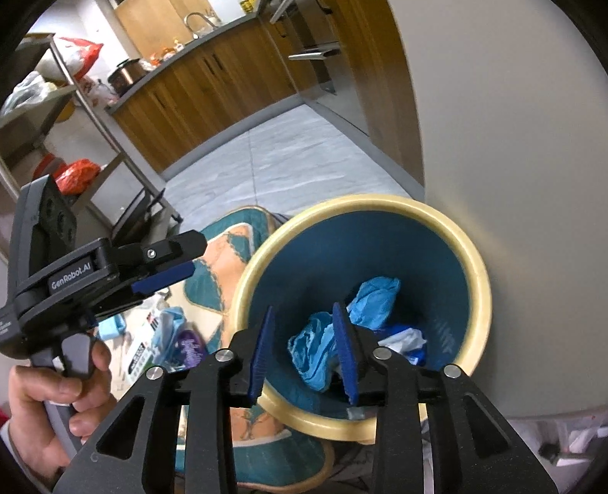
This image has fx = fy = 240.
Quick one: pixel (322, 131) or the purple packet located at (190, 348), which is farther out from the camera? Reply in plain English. Out of the purple packet located at (190, 348) and pixel (322, 131), the one further from the camera is pixel (322, 131).
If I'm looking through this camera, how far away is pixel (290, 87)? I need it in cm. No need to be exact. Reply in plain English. From the viewpoint of this photo, pixel (290, 87) is 134 centimetres away.
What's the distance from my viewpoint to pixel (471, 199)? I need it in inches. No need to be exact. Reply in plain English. Relative to the camera, pixel (471, 199) sits at a depth of 7 inches.
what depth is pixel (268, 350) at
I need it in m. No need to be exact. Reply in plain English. In camera coordinates, pixel (268, 350) has a depth of 0.10 metres.
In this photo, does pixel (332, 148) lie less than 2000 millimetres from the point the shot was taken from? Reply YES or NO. YES
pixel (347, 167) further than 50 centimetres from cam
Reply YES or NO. YES
